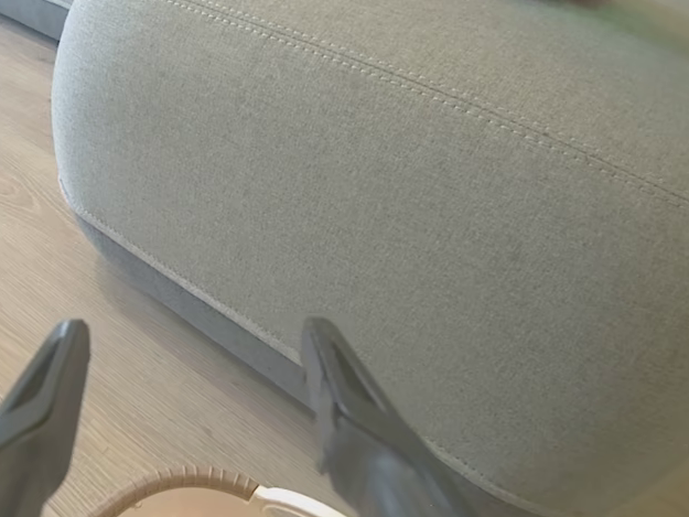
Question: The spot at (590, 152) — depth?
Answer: 31.6 centimetres.

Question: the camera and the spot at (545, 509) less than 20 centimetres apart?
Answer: No.

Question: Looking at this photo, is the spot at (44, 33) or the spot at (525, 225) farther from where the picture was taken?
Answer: The spot at (44, 33).

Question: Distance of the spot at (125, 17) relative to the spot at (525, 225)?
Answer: 31.3 centimetres.

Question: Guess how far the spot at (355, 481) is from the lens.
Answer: 8.3 centimetres.

